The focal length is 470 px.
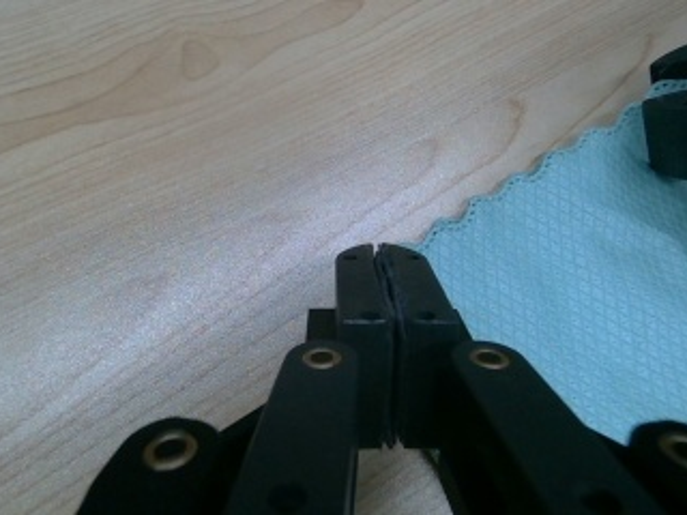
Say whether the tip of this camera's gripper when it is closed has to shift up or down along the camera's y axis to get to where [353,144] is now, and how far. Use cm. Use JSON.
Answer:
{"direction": "up", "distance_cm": 3.9}

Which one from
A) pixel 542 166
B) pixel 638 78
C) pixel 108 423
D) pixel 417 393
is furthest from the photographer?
pixel 638 78

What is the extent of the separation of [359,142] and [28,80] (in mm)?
93

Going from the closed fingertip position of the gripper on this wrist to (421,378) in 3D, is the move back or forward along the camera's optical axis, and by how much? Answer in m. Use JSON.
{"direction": "back", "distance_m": 0.038}

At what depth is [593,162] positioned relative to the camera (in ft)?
0.408

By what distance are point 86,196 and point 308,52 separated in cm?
7.7

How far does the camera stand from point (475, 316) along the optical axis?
98 mm

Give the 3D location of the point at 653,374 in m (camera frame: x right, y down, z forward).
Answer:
(0.064, 0.024, 0.098)

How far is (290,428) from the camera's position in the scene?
0.057 metres

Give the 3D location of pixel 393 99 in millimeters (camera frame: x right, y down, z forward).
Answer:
(15, -47, 140)

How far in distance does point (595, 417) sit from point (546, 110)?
95 millimetres

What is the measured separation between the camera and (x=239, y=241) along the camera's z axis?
11.6cm

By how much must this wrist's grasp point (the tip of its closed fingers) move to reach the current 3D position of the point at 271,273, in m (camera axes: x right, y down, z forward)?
(-0.024, -0.004, 0.000)

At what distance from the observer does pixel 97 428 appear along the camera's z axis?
0.096 metres

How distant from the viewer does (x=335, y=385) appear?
65 millimetres

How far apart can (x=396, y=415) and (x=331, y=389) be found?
1.9 cm

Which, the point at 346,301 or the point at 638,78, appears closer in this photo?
the point at 346,301

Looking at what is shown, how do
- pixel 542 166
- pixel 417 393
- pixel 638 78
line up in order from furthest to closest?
pixel 638 78, pixel 542 166, pixel 417 393

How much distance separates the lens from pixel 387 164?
0.429 feet

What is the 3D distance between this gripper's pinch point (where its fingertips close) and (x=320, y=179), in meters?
0.034

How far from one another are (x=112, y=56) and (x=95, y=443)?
105 mm

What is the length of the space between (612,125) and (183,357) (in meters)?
0.137

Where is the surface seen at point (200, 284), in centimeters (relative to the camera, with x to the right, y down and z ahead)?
(-3.4, 0.6, 11.1)

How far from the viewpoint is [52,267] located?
0.352 feet

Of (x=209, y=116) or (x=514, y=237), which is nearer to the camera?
(x=514, y=237)

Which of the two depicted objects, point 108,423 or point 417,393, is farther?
point 108,423

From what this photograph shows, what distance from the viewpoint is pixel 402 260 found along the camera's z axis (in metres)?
0.092
